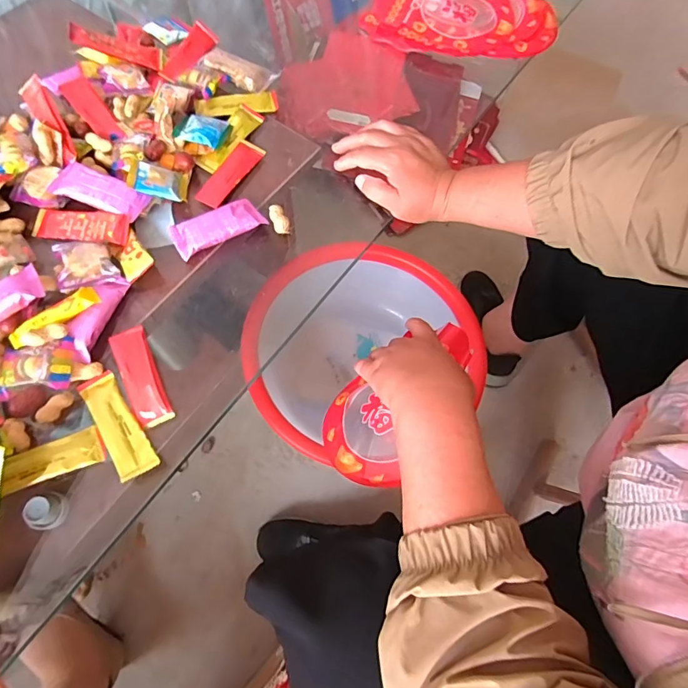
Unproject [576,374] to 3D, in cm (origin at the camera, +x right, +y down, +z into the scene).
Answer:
(49.6, 6.6, 94.0)

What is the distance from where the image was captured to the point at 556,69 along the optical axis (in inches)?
48.70

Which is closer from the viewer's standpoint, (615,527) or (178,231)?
(615,527)

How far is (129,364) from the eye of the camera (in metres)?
0.419

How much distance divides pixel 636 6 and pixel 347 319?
1.453m

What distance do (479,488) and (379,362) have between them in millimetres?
153

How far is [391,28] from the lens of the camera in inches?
24.71

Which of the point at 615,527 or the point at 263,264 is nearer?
the point at 615,527

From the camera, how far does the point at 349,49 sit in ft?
3.453

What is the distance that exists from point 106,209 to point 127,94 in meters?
0.171

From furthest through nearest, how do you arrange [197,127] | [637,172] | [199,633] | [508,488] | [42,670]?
[508,488], [199,633], [42,670], [197,127], [637,172]

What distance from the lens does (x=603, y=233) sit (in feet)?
1.238

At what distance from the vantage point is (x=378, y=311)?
804 mm

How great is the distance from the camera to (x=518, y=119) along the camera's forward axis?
1169 millimetres

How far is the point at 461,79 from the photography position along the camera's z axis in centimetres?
110.6

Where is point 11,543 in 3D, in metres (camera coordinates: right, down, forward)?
(-0.473, 0.285, 0.627)

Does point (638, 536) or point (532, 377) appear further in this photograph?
point (532, 377)

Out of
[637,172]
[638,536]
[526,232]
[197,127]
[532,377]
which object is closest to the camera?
[638,536]

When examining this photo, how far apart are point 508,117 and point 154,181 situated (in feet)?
3.377

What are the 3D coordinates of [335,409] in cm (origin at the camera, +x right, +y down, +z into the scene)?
(-1.0, 7.6, 50.7)

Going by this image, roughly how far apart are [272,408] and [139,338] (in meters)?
0.229

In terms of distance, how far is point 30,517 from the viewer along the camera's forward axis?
2.113ft

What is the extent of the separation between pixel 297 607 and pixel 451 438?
172 mm
